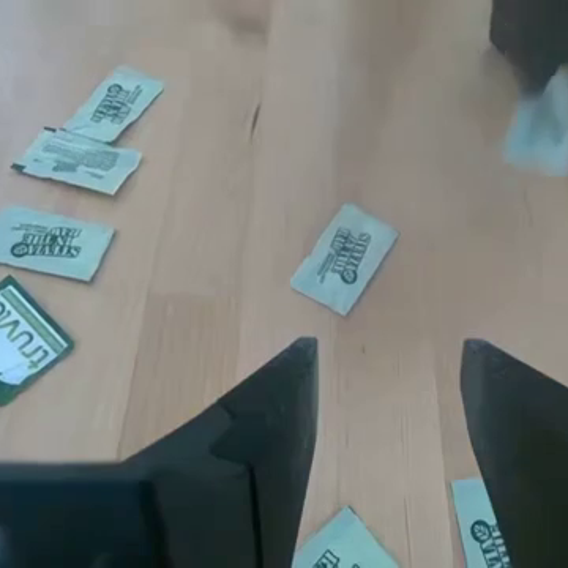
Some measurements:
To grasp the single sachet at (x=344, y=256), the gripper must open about 0.035m.
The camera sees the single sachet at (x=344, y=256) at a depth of 0.275m.
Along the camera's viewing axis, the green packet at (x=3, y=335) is 0.235m out.
